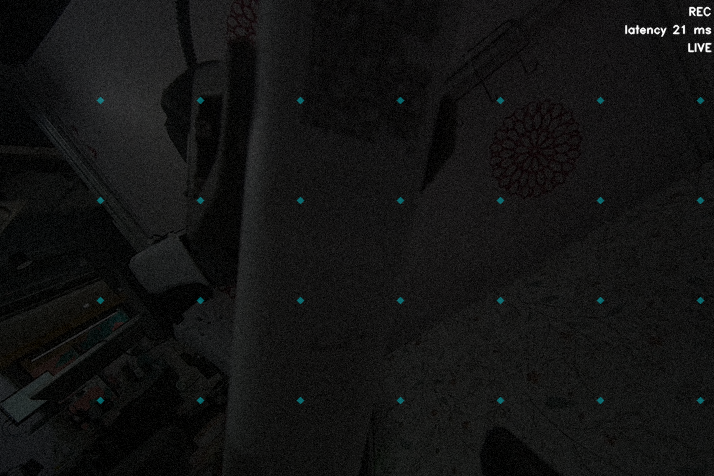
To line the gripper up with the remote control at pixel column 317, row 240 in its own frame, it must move 2 inches up.
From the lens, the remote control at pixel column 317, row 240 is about 3 inches away.
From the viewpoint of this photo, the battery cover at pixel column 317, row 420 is 4 inches away.
